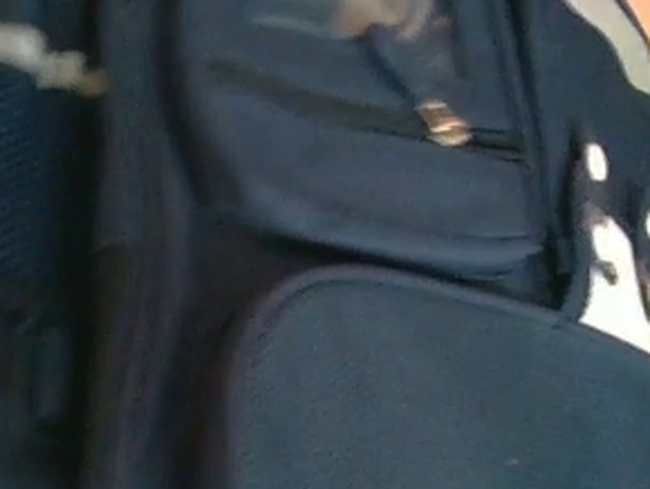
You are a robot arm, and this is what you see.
Query: quick check: pixel x=554, y=456 or pixel x=494, y=79 closer to cam?
Result: Pixel x=554, y=456
Query: If I'm looking through this camera, how far away is pixel x=590, y=335?
Result: 287 mm
Query: From the camera, how far is pixel x=460, y=187?
Result: 273 mm
Query: Check whether the distance from the camera to pixel x=402, y=393 is below 300 mm. Reply YES or NO.
Result: YES
Query: How far away does pixel x=79, y=5 sit from the point where this was shot?
Result: 275 mm
